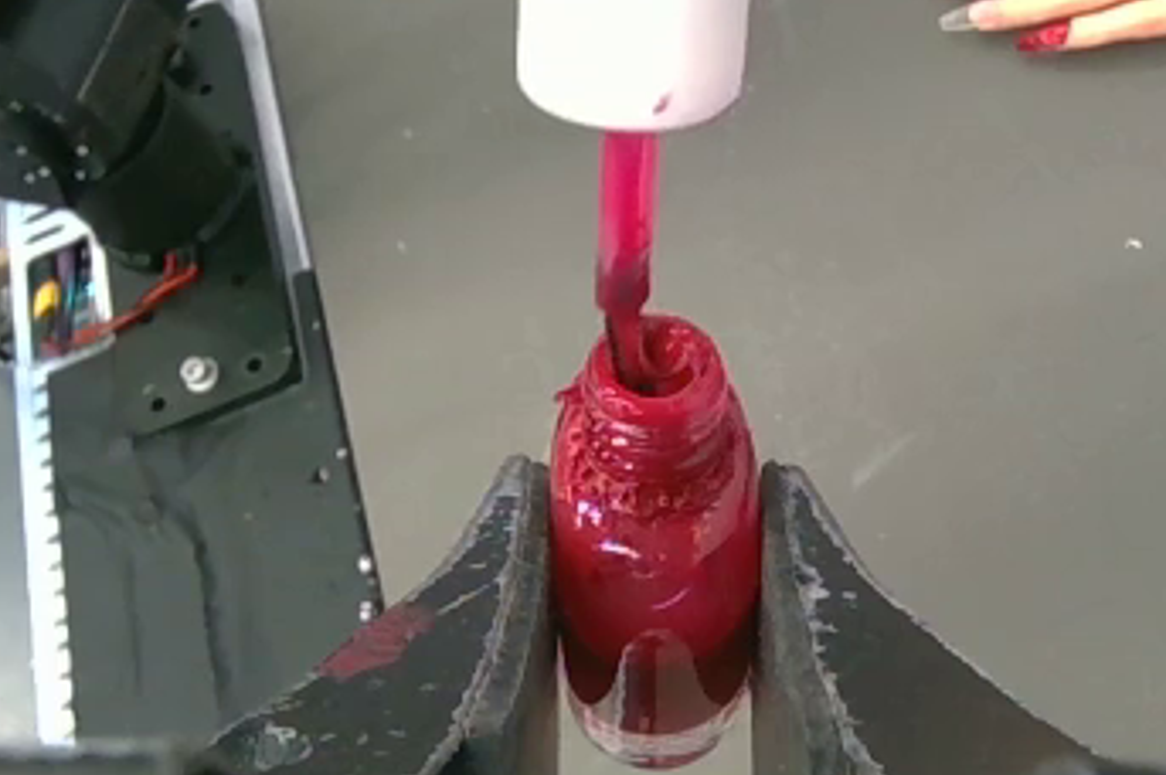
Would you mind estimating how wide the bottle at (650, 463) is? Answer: From the image, the width of the bottle at (650, 463) is estimated at 1.9 cm.
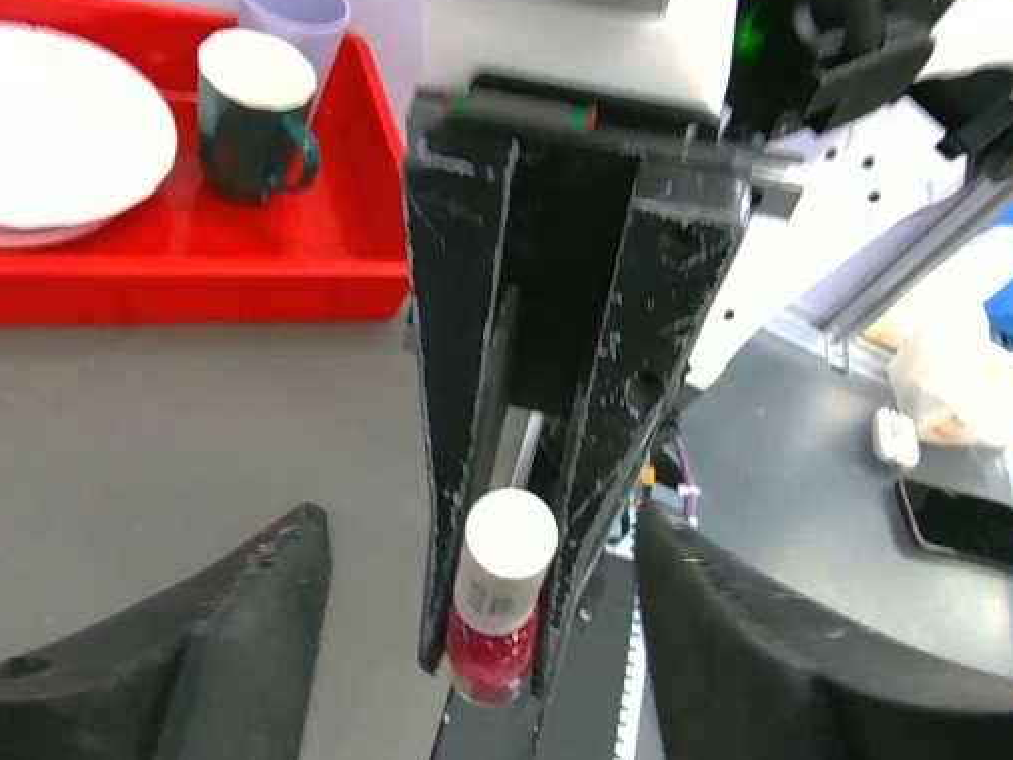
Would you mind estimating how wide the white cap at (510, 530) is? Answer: From the image, the width of the white cap at (510, 530) is estimated at 1.4 cm.
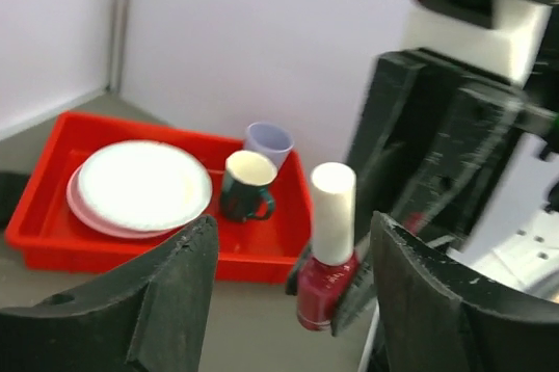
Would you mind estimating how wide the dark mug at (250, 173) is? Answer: From the image, the width of the dark mug at (250, 173) is estimated at 8.0 cm.
